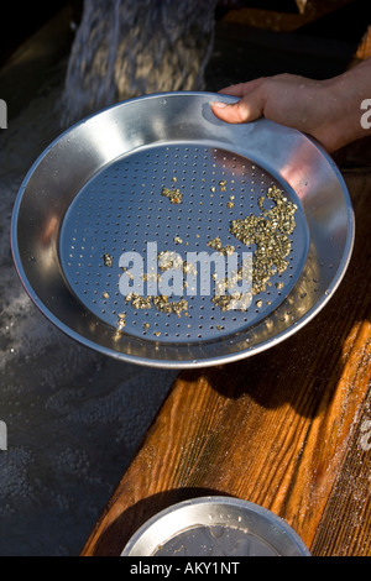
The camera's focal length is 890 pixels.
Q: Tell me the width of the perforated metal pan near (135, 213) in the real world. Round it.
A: ~30 centimetres
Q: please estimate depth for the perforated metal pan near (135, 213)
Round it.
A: ~80 centimetres
